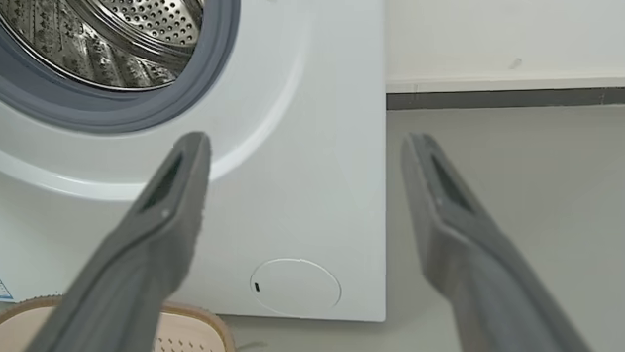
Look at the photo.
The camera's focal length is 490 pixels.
Seen from the camera, the surface at <147, 161> lies at a depth of 22.1 in.
From where the picture was taken, the surface at <574, 277> is about 29.4 in away.
From the lens, the surface at <303, 69> is about 17.8 in away.
In this image, the depth of the surface at <302, 331> is roughly 28.0 in.
From the surface at <303, 69> to the surface at <461, 137> it is 26.5 in.
